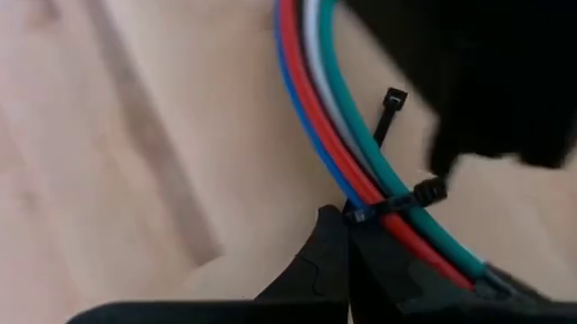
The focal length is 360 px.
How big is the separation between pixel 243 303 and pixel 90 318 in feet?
0.05

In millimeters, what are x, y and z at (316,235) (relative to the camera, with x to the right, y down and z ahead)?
(7, 17, 83)

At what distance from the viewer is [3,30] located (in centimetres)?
14.4

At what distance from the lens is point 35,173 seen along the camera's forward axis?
13.3cm

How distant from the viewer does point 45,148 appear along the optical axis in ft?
0.44

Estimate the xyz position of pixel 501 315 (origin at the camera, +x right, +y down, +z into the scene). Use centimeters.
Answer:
(2.1, 1.5, 3.3)

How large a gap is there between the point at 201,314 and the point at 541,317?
33 millimetres

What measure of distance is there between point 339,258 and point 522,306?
40 millimetres

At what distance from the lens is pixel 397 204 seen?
0.340 feet

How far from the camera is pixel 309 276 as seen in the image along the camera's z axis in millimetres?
64

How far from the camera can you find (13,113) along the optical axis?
13.7 centimetres

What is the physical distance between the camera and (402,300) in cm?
5.8

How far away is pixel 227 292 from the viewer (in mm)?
121

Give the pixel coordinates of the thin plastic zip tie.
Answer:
(388, 204)

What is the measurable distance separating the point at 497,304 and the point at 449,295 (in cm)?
2.3
